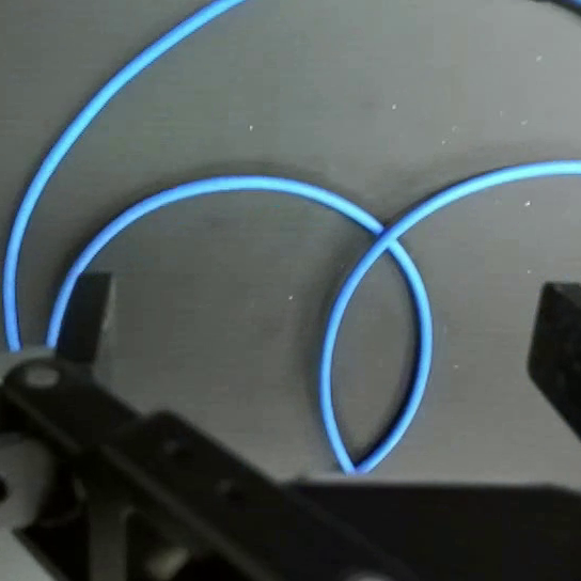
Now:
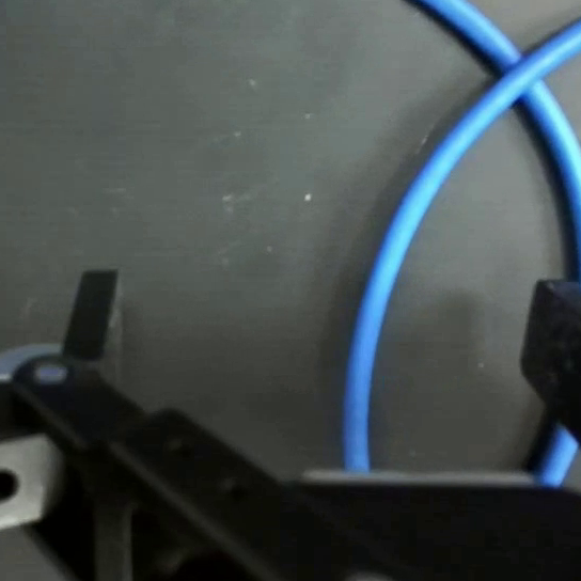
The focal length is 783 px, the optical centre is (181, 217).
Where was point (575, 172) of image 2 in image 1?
[413, 276]
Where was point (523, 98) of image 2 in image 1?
[387, 247]
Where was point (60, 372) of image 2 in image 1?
on the gripper
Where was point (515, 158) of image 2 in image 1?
[386, 269]
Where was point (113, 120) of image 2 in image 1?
[193, 275]
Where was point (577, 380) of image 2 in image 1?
on the gripper
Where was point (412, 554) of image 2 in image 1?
on the gripper
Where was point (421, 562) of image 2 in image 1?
on the gripper
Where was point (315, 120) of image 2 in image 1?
[291, 263]
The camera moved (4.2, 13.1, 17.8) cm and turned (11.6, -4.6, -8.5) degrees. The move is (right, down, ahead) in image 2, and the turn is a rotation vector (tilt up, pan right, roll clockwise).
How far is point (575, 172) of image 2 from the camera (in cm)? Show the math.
In image 1: (413, 276)
Lens distortion: small
Without the rotation = (413, 276) rotated by (-11.6, 4.6, 8.5) degrees = (470, 485)
Parallax in y = 485 − 172 = 313 px
Pixels from centre = 485 − 217 = 268 px
Depth = (focal length × move down − pixels from centre × move ahead) ÷ parallax = (783 × 13.1 − 268 × 17.8) ÷ 313 = (10257.3 − 4770.4) ÷ 313 = 5486.9 ÷ 313 = 17.5 cm
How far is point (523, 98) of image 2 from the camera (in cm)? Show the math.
In image 1: (387, 247)
Lens distortion: small
Without the rotation = (387, 247) rotated by (-11.6, 4.6, 8.5) degrees = (445, 449)
Parallax in y = 449 − 98 = 351 px
Pixels from centre = 449 − 217 = 232 px
Depth = (focal length × move down − pixels from centre × move ahead) ÷ parallax = (783 × 13.1 − 232 × 17.8) ÷ 351 = (10257.3 − 4129.6) ÷ 351 = 6127.7 ÷ 351 = 17.5 cm
